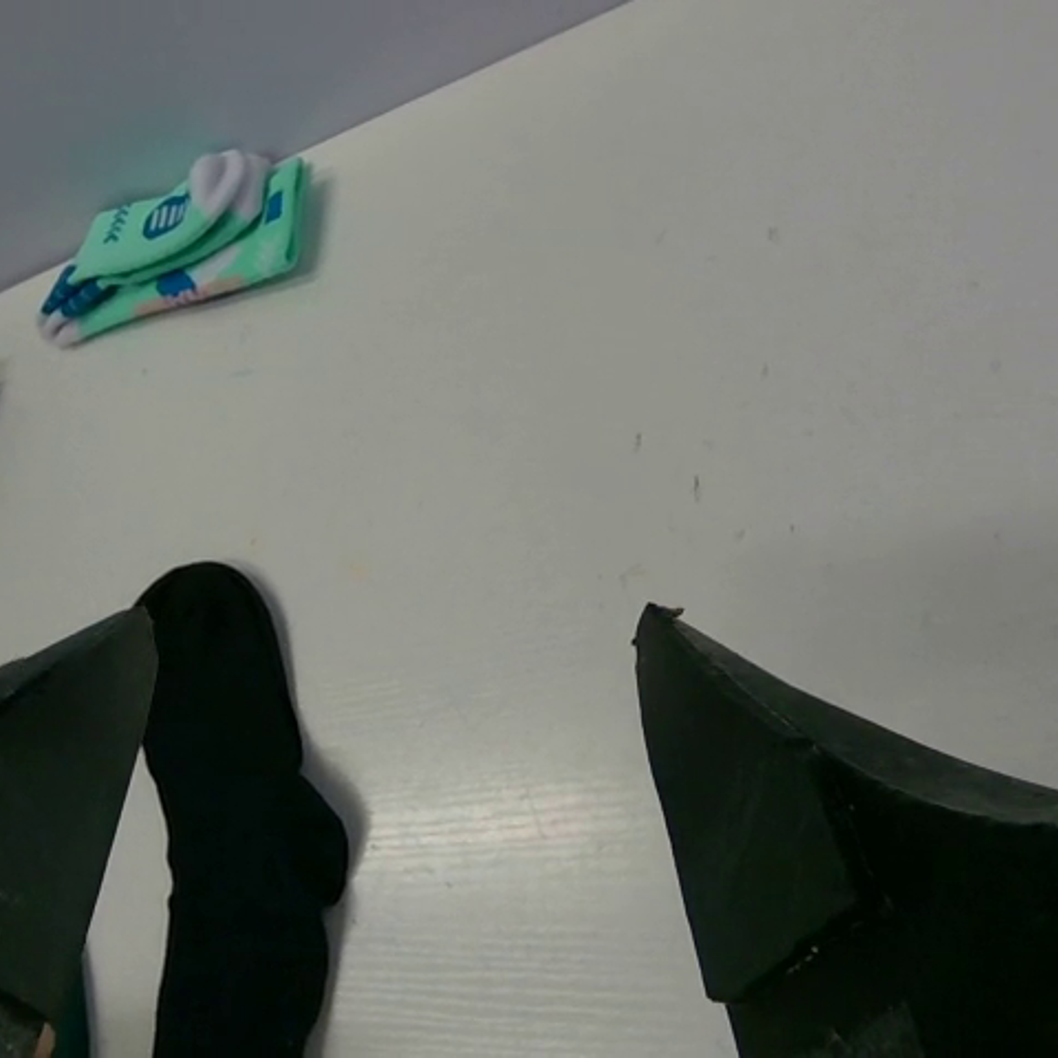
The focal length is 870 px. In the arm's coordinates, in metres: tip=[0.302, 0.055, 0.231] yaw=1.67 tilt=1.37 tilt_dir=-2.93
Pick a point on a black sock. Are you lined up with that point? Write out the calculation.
Black sock: at (258, 849)
Where the gripper would land if lowered straight down: (689, 808)
Error right in the image: about -0.191 m
Error up in the image: about -0.007 m
Image right, in the arm's axes = (cos(yaw), sin(yaw)) = (cos(1.67), sin(1.67)) = (-0.099, 0.995)
Image up, in the arm's axes = (-sin(yaw), cos(yaw)) = (-0.995, -0.099)
Move = error right * image right + error up * image up = -0.191 * (-0.099, 0.995) + (-0.007) * (-0.995, -0.099) = (0.026, -0.189) m
New position = tip + move = (0.302, 0.055) + (0.026, -0.189) = (0.328, -0.134) m
Distance to move = sqrt(0.026^2 + (-0.189)^2) = 0.191 m
Lined up (within 0.02 m)? 0.191 >= 0.02, so no
